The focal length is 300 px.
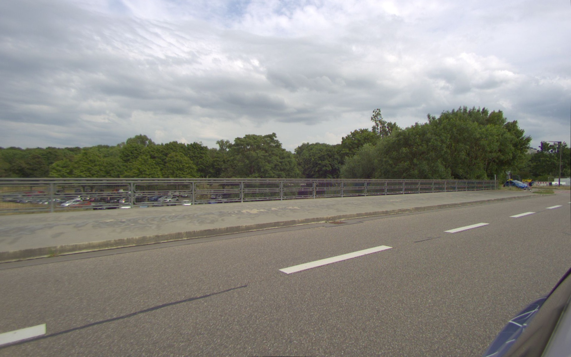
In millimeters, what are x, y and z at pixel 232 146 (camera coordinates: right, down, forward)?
(-10377, -5771, 62411)

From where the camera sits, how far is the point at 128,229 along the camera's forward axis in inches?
281

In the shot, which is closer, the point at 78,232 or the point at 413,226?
the point at 78,232

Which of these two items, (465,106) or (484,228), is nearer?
(484,228)

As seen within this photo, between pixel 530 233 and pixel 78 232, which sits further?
pixel 530 233

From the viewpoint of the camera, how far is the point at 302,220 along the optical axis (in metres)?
9.43

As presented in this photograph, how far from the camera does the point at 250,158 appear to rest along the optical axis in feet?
197

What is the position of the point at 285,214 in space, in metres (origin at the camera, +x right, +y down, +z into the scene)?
(0.12, 1.29, 10.02)

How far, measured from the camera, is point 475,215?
1179cm

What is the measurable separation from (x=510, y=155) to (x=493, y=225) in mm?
26498

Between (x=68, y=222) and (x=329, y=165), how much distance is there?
67.2 m

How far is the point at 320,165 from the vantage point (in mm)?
73215

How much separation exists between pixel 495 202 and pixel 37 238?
866 inches

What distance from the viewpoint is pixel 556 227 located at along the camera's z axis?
28.9 ft

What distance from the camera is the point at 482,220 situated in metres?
10.5

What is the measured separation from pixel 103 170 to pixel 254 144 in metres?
46.4

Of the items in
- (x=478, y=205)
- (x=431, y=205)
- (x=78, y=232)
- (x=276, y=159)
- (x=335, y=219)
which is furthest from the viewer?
(x=276, y=159)

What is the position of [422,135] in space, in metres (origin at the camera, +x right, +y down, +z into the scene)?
(13.82, -3.74, 29.06)

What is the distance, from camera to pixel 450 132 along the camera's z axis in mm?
28653

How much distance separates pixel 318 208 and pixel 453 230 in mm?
4756

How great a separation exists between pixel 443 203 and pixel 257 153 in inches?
2240

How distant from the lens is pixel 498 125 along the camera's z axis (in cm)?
3045

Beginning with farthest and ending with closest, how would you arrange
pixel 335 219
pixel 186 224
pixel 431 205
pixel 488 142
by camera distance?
pixel 488 142 > pixel 431 205 > pixel 335 219 > pixel 186 224
